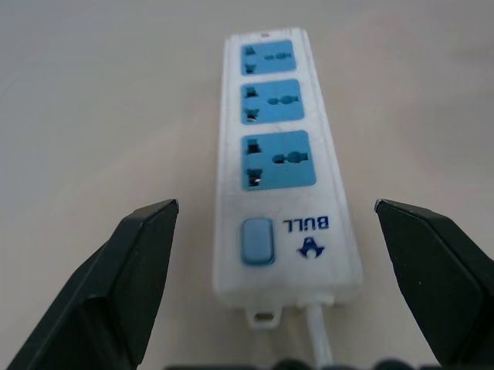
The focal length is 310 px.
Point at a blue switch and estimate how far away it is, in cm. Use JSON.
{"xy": [258, 248], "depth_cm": 11.5}
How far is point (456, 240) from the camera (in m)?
0.071
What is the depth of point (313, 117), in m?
0.153
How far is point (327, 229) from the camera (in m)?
0.118
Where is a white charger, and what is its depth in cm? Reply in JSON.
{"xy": [287, 252], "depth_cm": 11.5}
